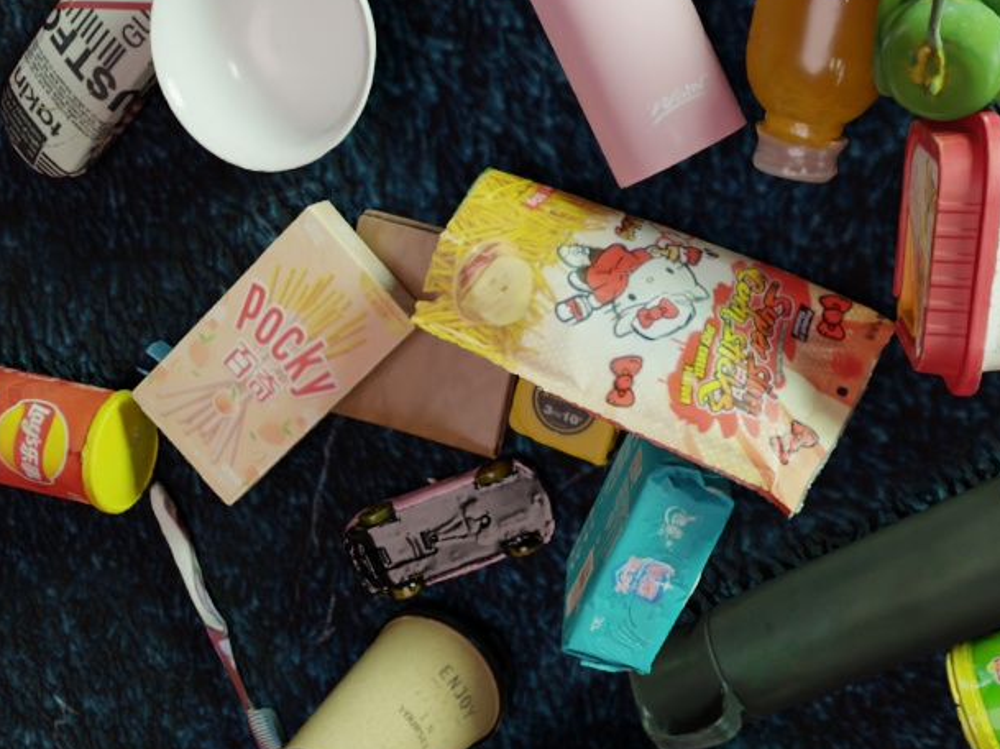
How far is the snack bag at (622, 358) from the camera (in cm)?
71.5
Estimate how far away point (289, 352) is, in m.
0.799
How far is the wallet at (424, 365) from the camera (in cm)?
80.5
